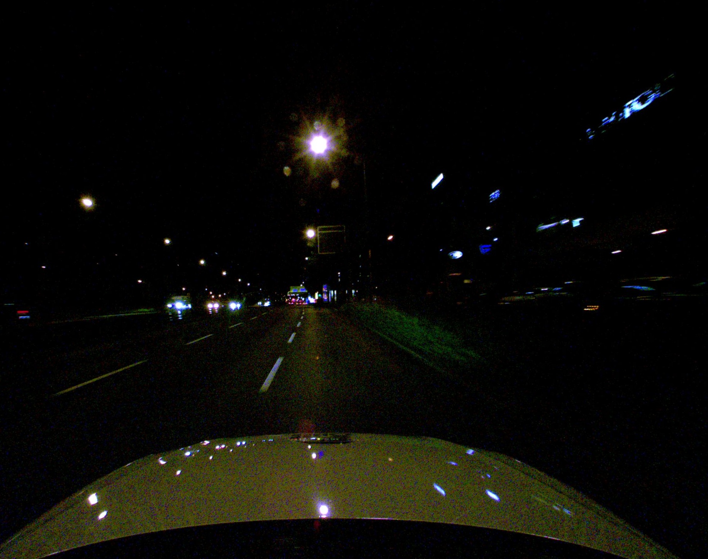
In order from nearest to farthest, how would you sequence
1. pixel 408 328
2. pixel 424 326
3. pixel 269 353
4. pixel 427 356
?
pixel 427 356 → pixel 269 353 → pixel 424 326 → pixel 408 328

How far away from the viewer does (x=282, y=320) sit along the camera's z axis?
2244 cm

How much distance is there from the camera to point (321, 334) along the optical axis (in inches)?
554

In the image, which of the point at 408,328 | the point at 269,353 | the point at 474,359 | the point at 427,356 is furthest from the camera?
the point at 408,328

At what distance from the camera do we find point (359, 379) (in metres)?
6.66

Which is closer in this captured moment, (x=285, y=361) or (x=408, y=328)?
(x=285, y=361)

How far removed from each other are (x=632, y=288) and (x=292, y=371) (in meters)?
11.8

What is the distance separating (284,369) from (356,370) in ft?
4.76

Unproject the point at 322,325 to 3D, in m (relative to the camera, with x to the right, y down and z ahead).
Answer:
(-1.56, 2.25, 18.35)

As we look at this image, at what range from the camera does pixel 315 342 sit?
38.5 ft

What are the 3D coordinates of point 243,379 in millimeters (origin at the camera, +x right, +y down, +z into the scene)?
(-2020, 1807, 6627)

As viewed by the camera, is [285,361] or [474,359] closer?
[474,359]

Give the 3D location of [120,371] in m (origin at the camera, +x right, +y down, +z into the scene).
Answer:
(-4.67, 1.83, 7.02)

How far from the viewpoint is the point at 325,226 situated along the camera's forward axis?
32890mm

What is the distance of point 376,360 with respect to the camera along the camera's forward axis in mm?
8595

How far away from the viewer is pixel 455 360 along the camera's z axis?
295 inches

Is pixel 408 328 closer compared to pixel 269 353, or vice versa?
pixel 269 353

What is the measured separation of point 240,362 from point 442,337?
181 inches

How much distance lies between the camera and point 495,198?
273 inches

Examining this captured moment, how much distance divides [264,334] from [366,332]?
400cm

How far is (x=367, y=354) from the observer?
927cm

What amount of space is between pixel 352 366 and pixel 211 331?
9436mm

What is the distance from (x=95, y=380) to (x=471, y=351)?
6771 millimetres
